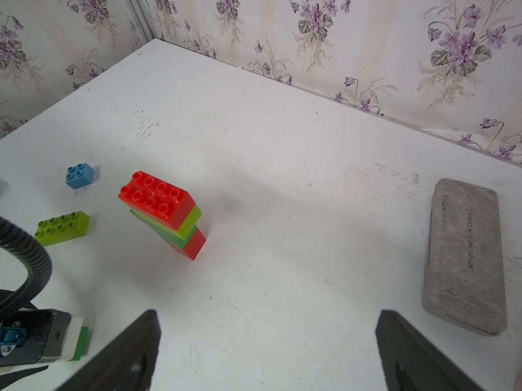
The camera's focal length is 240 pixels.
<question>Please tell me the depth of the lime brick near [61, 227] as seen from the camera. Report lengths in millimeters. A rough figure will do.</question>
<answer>About 361 mm from the camera.</answer>
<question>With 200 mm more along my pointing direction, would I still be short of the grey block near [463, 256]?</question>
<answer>no</answer>
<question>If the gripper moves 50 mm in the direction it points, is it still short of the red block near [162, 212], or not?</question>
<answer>yes</answer>
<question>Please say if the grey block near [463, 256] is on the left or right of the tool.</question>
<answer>Easy: right.</answer>
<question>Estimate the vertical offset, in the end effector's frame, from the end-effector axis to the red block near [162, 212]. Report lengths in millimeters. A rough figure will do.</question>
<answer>The TCP, moving up or down in the tool frame to center on the red block near [162, 212], needs to go 25 mm down.</answer>
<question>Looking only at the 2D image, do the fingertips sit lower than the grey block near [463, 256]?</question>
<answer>Yes.</answer>
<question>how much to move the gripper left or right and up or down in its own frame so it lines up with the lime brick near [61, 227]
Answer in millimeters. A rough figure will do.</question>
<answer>The gripper should go 308 mm to the left and 123 mm down.</answer>
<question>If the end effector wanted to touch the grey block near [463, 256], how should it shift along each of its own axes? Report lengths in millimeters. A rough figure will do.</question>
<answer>Using the gripper's own axes, the move from the fingertips to the grey block near [463, 256] is 217 mm to the right, 95 mm down and 146 mm forward.</answer>
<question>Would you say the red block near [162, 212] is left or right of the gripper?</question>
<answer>My answer: left.</answer>
